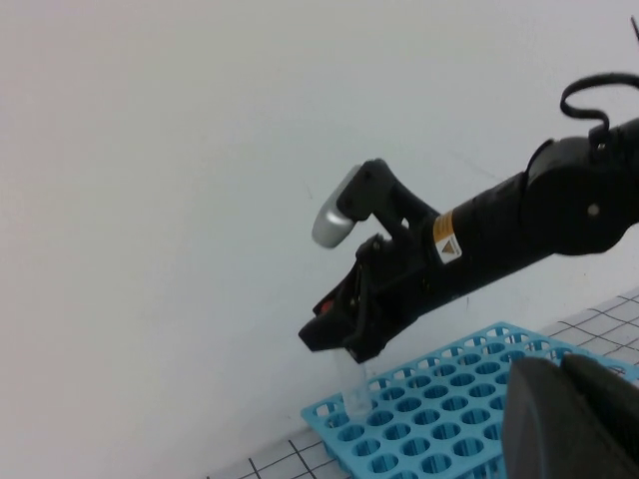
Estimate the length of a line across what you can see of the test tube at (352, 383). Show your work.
Actual size ≈ 2.6 cm
Endpoints: (341, 386), (366, 380)
Size in the image = √((366 − 341)² + (386 − 380)²) = 26 px
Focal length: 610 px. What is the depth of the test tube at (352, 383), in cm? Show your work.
Distance = focal length × actual size / size in the image = 610 × 2.6 / 26 = 61.0 cm
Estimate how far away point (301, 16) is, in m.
0.62
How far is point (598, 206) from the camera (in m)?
0.36
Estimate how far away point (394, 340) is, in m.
0.74
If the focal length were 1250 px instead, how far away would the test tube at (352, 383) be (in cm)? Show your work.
Distance = focal length × actual size / size in the image = 1250 × 2.6 / 26 = 125.0 cm
